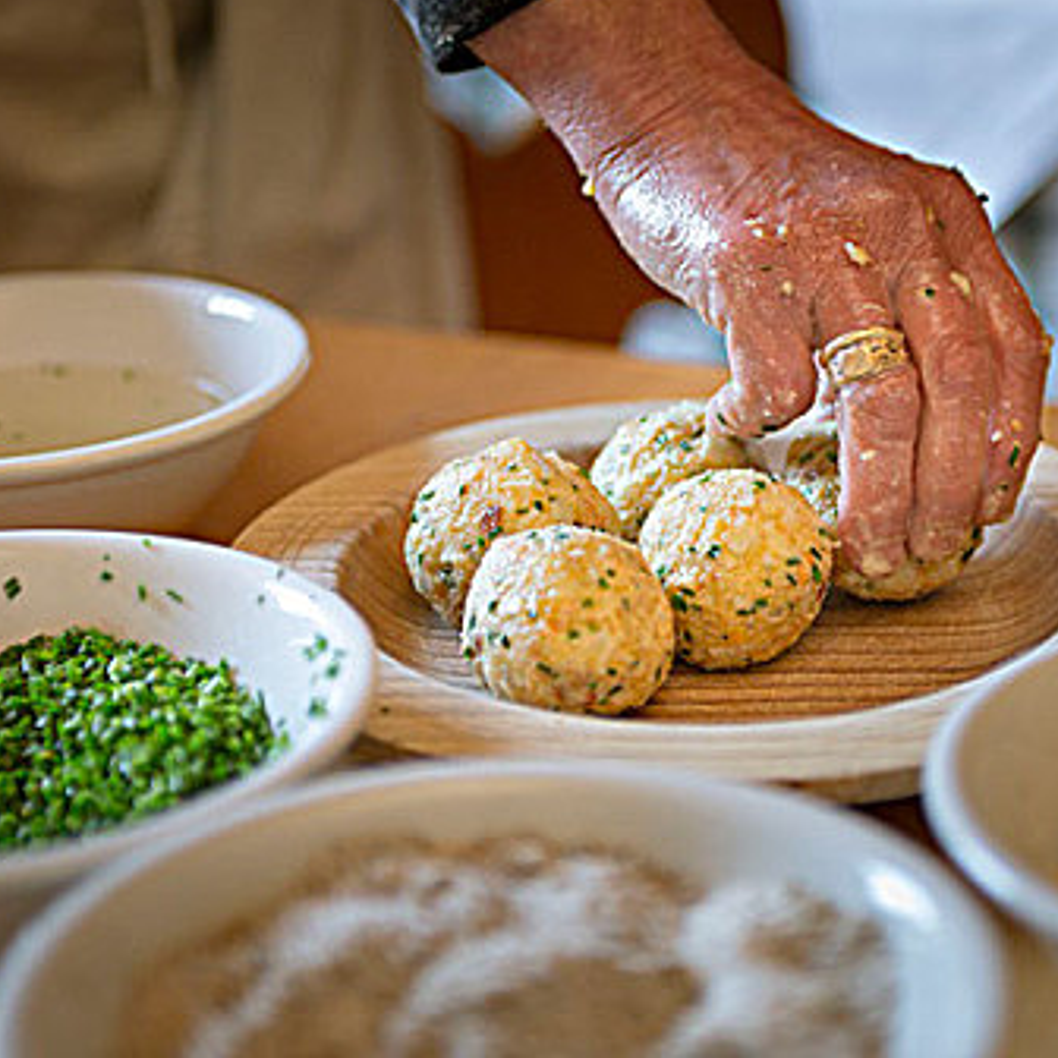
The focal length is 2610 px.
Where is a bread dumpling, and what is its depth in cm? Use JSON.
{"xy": [492, 514], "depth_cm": 72.7}
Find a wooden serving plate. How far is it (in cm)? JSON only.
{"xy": [776, 703], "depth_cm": 70.8}
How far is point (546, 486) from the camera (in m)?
0.737
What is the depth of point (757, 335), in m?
0.734
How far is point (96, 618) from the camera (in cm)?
68.5
